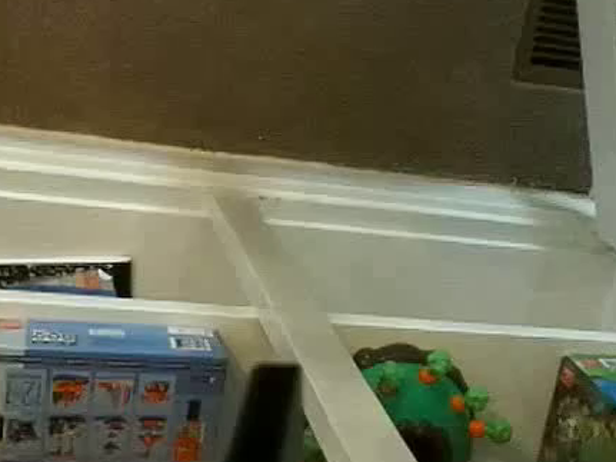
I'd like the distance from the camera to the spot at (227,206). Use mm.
Roughly 1184 mm.
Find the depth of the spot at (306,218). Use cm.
Roughly 123.9 cm.
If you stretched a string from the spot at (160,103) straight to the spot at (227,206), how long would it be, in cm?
Roughly 18.8 cm.
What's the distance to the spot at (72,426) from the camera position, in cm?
Roughly 86.0 cm.
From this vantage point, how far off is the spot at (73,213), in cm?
Roughly 116.6 cm.
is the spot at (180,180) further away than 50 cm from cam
Yes.
